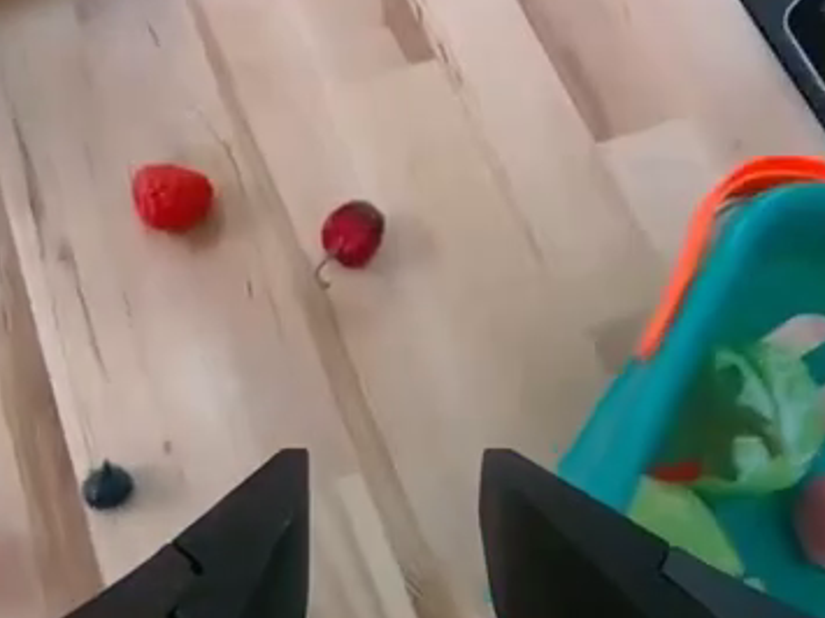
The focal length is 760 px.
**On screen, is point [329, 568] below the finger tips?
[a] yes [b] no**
a

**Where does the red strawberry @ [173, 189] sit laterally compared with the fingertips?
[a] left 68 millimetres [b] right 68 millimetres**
a

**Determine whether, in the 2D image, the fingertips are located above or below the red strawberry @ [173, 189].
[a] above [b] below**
b

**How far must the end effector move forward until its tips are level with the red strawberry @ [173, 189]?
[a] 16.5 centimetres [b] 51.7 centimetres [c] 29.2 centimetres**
a

